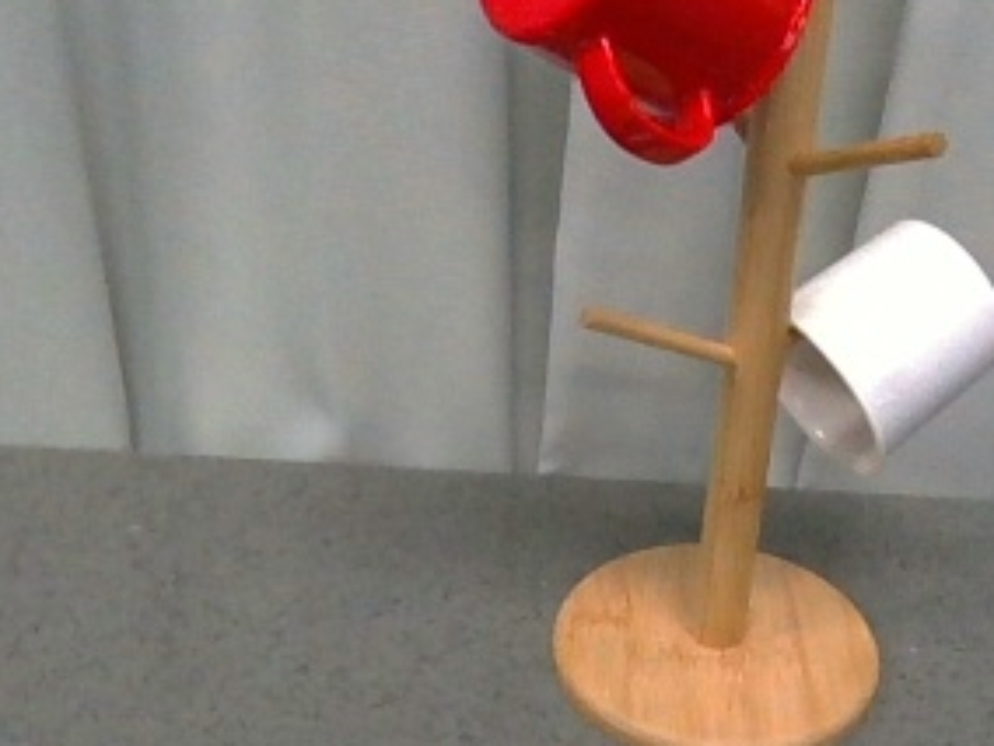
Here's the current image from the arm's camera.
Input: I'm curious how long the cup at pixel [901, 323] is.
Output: about 91 millimetres
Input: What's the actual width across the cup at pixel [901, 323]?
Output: about 63 millimetres
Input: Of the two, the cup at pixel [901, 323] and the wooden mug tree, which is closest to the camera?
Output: the cup
